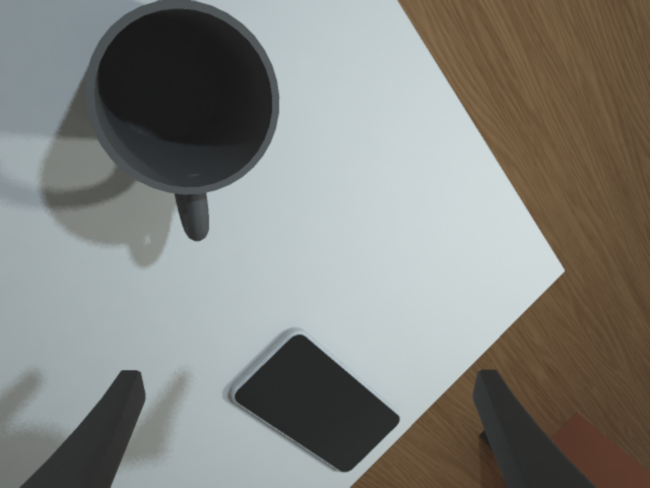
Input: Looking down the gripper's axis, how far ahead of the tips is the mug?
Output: 19.1 centimetres.
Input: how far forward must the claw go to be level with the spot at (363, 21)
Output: 23.9 centimetres.
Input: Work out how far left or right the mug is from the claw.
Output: 7.3 centimetres to the left.
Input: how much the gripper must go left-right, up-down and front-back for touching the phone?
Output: 0.0 centimetres to the right, 20.5 centimetres down and 18.9 centimetres forward.
